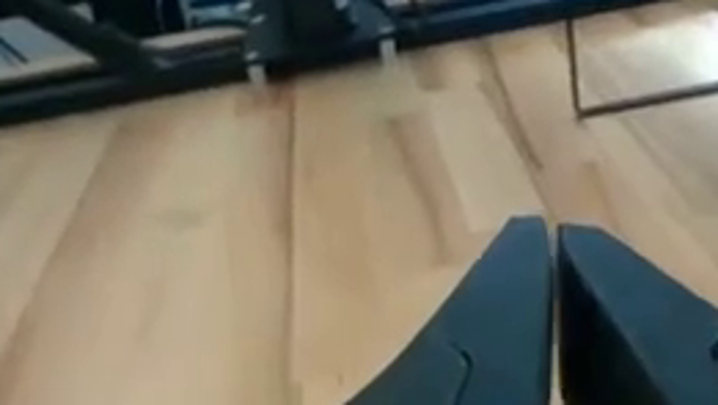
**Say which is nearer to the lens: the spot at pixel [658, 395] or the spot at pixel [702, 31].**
spot at pixel [658, 395]

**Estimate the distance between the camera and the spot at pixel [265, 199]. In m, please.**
0.55

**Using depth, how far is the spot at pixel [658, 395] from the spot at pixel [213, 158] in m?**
0.57

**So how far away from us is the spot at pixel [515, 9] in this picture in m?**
0.74

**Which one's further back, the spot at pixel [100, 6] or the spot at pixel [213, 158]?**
spot at pixel [100, 6]

